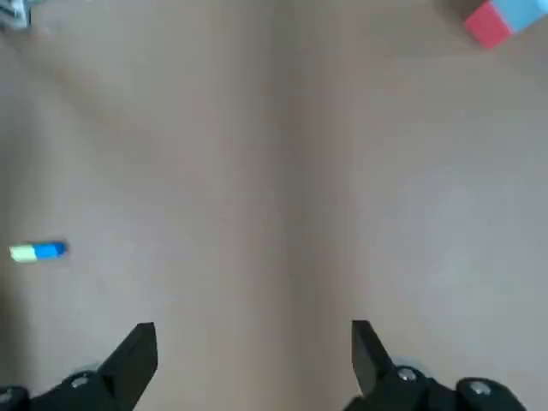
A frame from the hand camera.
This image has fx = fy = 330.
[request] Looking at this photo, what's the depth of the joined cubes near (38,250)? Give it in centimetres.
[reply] Its depth is about 57.3 centimetres.
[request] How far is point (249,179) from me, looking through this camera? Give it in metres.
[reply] 0.556 metres from the camera.
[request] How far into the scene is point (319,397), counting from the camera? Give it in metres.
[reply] The camera is 0.563 metres from point (319,397).
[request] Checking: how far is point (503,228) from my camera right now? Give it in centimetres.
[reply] I'd estimate 52.5 centimetres.
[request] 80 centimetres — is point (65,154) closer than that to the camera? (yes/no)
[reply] yes
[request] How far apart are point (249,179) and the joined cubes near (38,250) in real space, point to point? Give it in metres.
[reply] Around 0.389 metres, point to point.
